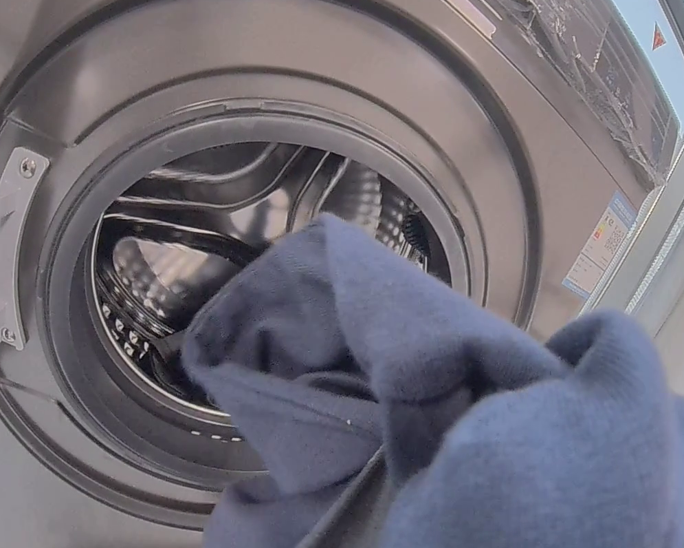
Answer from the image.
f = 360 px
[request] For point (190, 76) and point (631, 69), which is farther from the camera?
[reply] Point (631, 69)
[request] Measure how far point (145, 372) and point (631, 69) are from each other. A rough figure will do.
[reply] 532 millimeters
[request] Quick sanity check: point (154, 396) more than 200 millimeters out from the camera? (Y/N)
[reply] Y
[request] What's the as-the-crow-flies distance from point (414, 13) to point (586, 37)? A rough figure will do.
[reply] 140 millimeters
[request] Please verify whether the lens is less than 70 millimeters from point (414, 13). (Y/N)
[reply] N
